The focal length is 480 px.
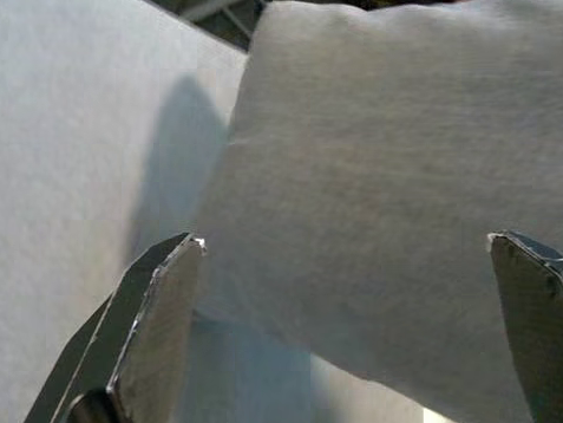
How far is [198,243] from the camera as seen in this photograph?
0.361 ft

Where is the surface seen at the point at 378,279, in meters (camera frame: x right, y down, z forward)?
(0.043, 0.030, 0.212)

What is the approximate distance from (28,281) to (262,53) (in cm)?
21.2

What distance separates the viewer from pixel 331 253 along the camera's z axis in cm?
23.0

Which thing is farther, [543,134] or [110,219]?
[110,219]

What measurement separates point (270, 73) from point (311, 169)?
0.270ft

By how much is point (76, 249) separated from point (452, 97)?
0.897 ft

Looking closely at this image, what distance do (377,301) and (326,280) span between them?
0.031 meters

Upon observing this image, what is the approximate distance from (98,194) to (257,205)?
18.3 centimetres

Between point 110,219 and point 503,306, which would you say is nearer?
point 503,306

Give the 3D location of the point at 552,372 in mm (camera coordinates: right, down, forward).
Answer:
(48, 29, 83)

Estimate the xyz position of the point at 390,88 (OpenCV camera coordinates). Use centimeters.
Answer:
(5.7, -6.4, 24.6)

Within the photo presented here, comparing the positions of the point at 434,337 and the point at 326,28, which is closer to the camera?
the point at 434,337

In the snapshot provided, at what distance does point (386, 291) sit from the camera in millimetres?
206

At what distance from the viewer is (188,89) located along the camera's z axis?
505 mm

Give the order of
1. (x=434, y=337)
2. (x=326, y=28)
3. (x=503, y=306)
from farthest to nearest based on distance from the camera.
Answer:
(x=326, y=28)
(x=434, y=337)
(x=503, y=306)

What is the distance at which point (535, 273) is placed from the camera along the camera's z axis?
90mm

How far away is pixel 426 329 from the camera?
7.25 inches

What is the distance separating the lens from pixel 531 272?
91mm

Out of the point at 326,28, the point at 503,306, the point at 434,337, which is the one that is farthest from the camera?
the point at 326,28

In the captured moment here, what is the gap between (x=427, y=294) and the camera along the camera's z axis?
7.14 inches

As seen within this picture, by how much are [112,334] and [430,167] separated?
0.172 m

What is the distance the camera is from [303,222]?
0.781 ft
